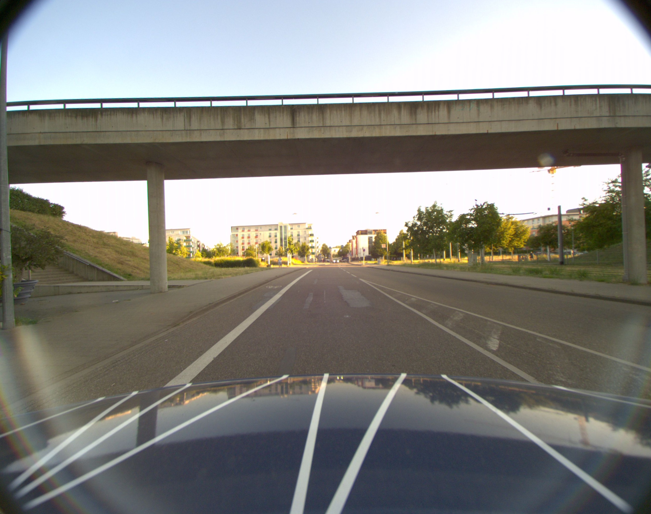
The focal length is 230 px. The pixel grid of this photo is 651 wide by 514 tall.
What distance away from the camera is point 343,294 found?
9937 mm

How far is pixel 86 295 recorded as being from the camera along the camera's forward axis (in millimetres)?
11251

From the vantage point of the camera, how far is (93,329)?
5278 millimetres

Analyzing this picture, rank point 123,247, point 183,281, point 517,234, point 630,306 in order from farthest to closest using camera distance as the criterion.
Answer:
point 517,234 → point 123,247 → point 183,281 → point 630,306

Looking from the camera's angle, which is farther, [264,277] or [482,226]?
[482,226]

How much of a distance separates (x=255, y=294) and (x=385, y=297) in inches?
226

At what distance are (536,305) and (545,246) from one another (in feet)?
98.1

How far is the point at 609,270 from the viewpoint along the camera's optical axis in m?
17.6

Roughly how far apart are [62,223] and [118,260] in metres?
6.84

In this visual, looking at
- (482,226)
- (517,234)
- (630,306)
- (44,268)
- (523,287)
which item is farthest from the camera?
(517,234)

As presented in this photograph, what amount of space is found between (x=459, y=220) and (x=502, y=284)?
9.33 metres

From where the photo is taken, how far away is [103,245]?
19.3 metres

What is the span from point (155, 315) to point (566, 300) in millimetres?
13597

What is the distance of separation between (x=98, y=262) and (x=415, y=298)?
20.1 metres

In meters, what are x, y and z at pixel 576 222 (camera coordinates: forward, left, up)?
(23.89, -26.09, 3.81)

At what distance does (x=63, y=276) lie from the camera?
45.0 ft

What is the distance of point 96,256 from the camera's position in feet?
53.4

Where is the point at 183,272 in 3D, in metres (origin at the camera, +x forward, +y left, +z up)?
(22.23, 13.90, -1.26)

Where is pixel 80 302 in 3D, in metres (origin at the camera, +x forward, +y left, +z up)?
(9.09, 9.78, -1.69)

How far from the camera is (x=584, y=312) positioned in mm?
6481

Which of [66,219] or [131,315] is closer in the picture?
[131,315]

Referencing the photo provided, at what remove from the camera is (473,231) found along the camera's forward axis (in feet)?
64.9

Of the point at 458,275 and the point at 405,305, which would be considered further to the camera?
the point at 458,275
